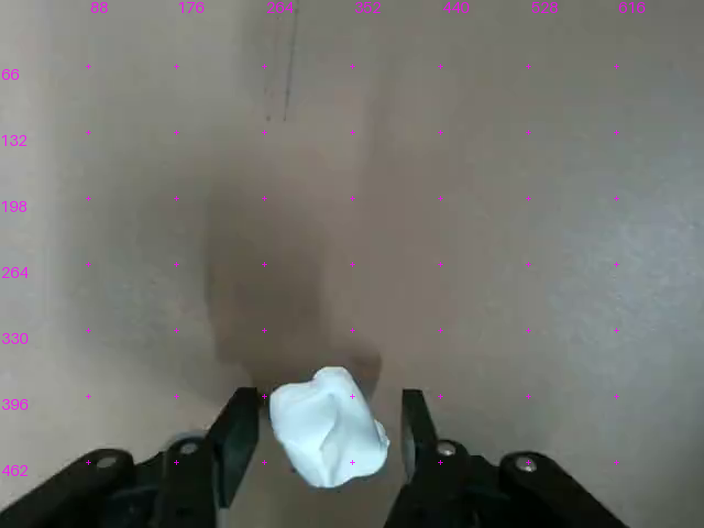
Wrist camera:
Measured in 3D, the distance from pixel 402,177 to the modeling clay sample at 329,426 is 8.4 centimetres.
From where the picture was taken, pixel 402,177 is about 13.8 centimetres away.
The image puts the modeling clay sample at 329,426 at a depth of 13.8 centimetres.
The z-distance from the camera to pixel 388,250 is 14.6 centimetres.
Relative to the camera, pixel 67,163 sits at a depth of 13.1 centimetres.
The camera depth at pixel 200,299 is 14.9 centimetres.
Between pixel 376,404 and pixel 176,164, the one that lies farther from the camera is pixel 376,404.
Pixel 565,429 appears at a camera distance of 17.5 centimetres.
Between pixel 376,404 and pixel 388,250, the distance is 6.3 centimetres.
